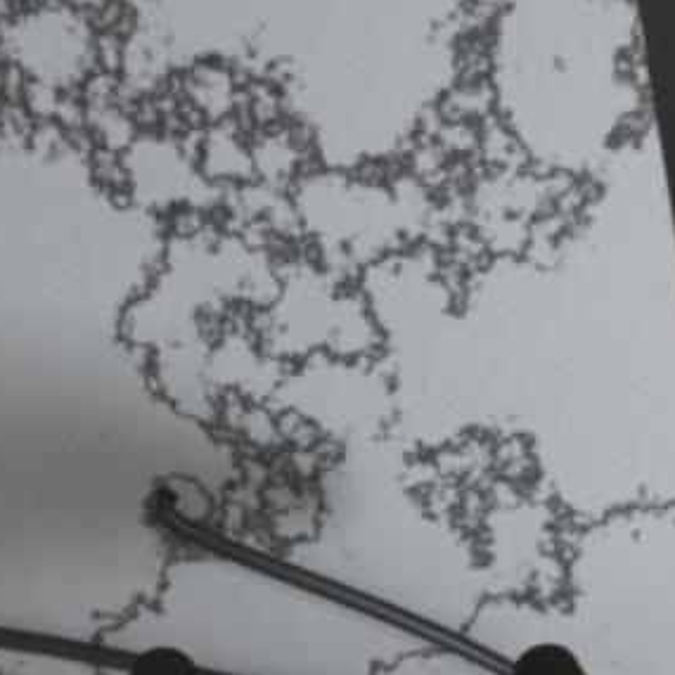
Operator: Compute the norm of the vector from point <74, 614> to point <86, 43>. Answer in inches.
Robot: 6.4 in
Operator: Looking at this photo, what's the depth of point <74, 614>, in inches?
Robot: 8.2 in
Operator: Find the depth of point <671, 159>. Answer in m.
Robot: 1.122 m
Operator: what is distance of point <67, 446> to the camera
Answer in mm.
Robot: 199 mm
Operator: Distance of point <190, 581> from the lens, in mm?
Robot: 209 mm
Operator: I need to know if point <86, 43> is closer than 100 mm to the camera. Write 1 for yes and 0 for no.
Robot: 0
